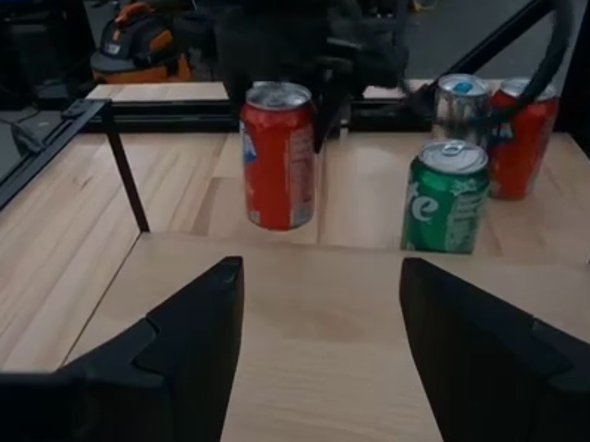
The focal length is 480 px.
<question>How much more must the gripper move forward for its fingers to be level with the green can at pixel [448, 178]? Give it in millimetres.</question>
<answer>261 millimetres.</answer>
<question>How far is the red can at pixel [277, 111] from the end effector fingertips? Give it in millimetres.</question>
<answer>249 millimetres.</answer>
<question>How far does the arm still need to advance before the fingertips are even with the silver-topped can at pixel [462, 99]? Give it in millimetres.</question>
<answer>384 millimetres.</answer>
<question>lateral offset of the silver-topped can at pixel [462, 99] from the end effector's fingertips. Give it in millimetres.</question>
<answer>Right 167 millimetres.</answer>
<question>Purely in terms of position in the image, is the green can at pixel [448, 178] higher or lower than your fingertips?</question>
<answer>Higher.</answer>
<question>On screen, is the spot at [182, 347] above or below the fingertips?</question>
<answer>Below.</answer>
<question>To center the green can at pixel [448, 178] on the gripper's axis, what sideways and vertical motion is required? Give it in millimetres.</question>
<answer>Right 119 millimetres / down 57 millimetres.</answer>
